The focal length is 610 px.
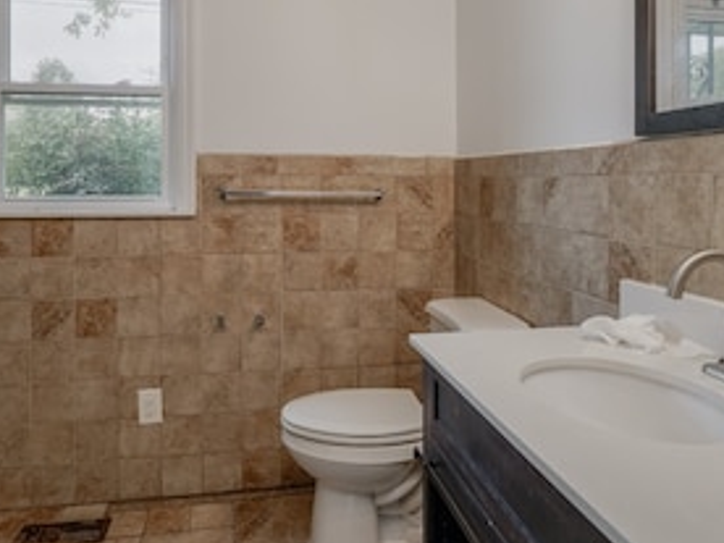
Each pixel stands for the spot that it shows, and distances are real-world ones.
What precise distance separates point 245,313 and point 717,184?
1.59m

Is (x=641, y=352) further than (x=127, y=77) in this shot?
No

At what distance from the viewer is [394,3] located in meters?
2.24

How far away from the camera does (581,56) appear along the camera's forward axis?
4.98 ft

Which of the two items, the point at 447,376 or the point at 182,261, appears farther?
the point at 182,261

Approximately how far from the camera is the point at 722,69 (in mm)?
1118

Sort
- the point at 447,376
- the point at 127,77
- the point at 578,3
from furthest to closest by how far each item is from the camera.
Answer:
the point at 127,77 → the point at 578,3 → the point at 447,376

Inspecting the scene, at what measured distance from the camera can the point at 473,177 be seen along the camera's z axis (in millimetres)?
2192

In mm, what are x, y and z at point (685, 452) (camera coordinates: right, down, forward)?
(390, 207, 804)

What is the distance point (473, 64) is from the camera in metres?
2.14

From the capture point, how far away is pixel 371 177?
7.55 feet

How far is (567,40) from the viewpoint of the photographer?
1567mm

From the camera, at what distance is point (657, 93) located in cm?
126

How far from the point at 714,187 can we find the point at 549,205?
0.57 meters

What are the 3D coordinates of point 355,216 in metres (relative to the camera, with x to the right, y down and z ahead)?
(-0.03, -0.23, 2.30)

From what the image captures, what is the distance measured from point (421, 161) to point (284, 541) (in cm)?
139

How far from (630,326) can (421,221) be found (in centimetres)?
116

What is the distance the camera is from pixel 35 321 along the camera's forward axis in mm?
2128

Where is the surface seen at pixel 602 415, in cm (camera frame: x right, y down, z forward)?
(43, 25, 119)

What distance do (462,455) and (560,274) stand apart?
0.75 metres

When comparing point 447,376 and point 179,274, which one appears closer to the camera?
point 447,376

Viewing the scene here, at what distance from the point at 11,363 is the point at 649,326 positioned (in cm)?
199

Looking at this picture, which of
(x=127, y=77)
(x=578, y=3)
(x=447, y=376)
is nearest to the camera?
(x=447, y=376)
